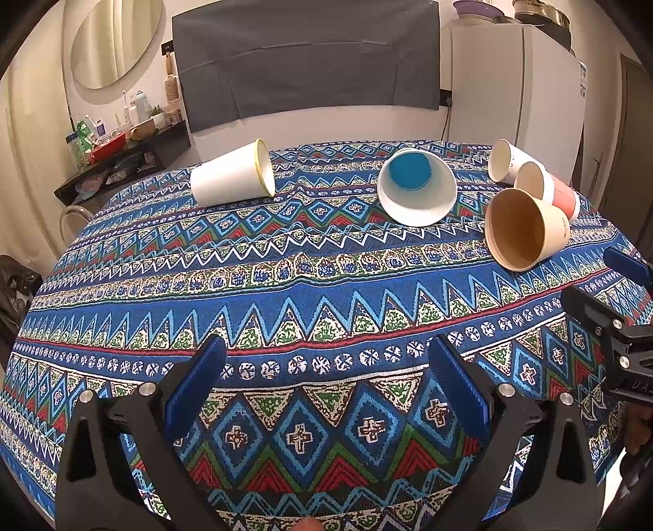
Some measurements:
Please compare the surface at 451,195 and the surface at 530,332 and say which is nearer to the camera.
I'd say the surface at 530,332.
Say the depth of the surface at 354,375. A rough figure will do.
5 inches or so.
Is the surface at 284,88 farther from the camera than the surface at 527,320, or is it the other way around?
The surface at 284,88, by depth.
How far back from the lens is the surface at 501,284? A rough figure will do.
Looks like 7 inches.
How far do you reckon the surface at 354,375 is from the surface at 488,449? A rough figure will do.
approx 4 inches
